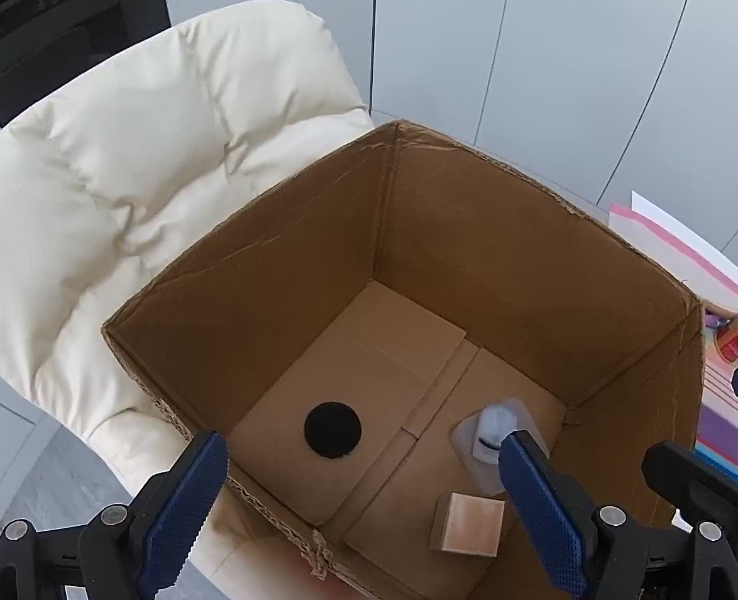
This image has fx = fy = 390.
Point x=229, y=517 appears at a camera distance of 22.2 cm.
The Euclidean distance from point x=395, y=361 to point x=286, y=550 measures 22.4 cm.
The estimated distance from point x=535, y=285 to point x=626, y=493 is 19.1 cm.
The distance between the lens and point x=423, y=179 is 32.3 cm.
